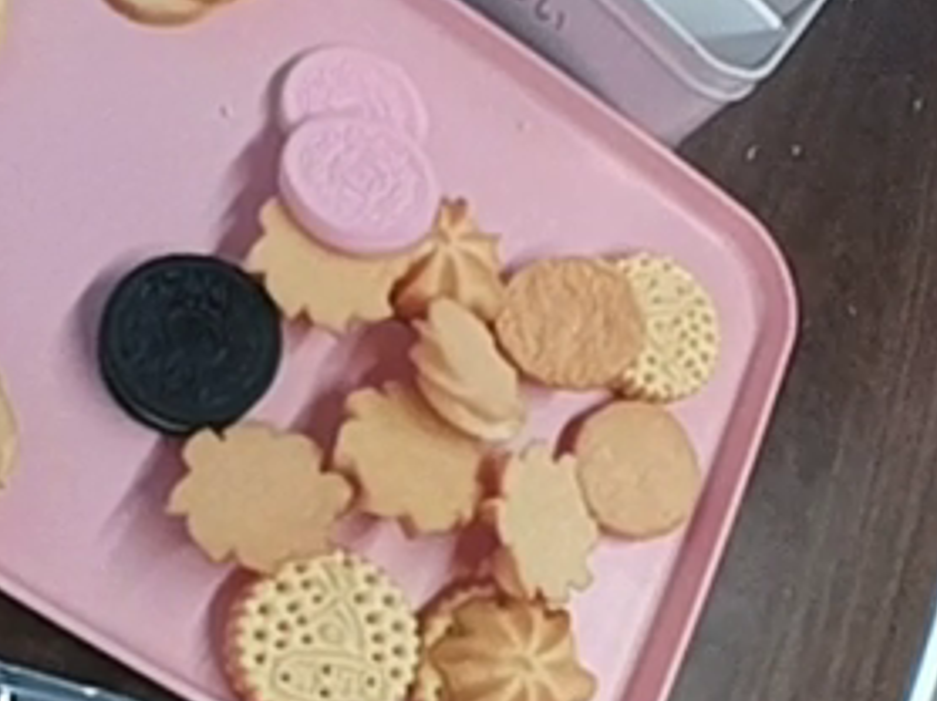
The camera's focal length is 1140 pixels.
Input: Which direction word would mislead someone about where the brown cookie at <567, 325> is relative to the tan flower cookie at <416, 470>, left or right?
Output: left
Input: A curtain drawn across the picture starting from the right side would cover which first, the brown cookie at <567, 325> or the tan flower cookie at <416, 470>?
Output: the brown cookie
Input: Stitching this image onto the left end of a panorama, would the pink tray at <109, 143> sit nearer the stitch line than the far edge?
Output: no
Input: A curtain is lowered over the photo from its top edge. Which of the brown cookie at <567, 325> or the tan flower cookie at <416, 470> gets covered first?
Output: the brown cookie
